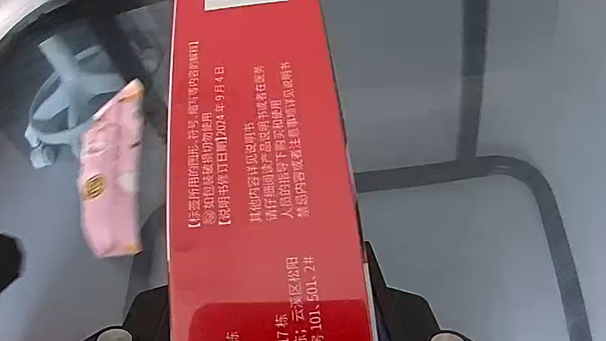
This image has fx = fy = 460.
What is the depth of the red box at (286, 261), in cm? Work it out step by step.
True size ≈ 3.5 cm
Endpoints: (168, 274), (362, 254)
Apparent size = √((362 − 168)² + (274 − 254)²) = 195 px
Depth = focal length × true size ÷ apparent size = 460 × 3.5 ÷ 195 = 8.3 cm
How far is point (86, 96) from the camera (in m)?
0.373
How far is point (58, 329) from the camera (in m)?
0.224
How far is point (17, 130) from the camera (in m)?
0.370
